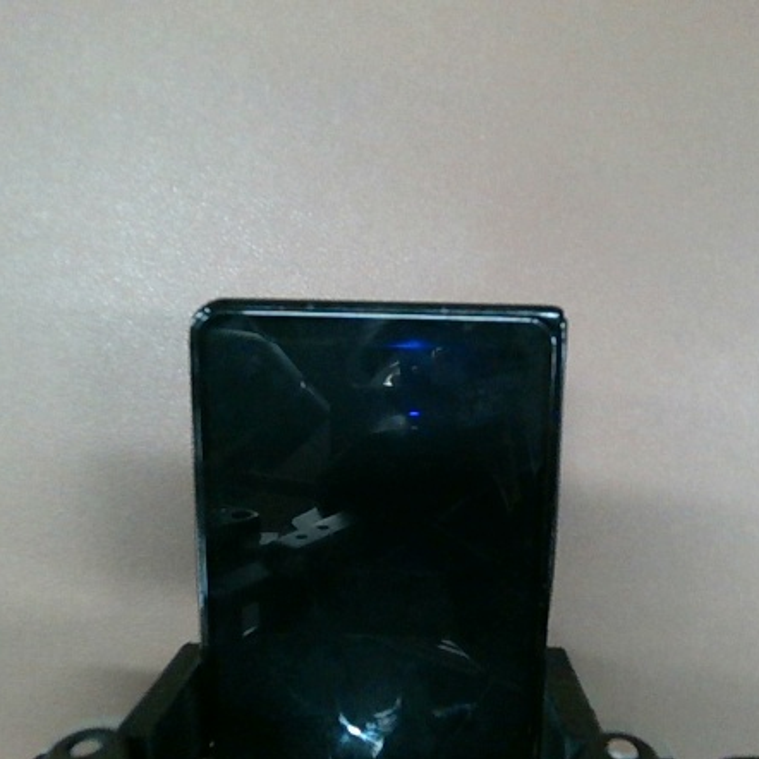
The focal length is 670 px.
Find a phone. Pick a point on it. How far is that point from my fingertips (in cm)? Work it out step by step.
Where the fingertips would meet: at (374, 671), depth ≈ 16.4 cm
Phone: at (378, 438), depth ≈ 12.2 cm
Ahead = object depth - fingertip depth = 12.2 - 16.4 = -4.2 cm
Right of the fingertips ≈ 0.4 cm
Down from the fingertips ≈ -5.9 cm
Straight-line distance = √(ahead² + right² + down²) = √((-4.2)² + 0.4² + (-5.9)²) = 7.3 cm
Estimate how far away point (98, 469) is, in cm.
15.9
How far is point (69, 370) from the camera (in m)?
0.157
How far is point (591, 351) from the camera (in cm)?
17.5
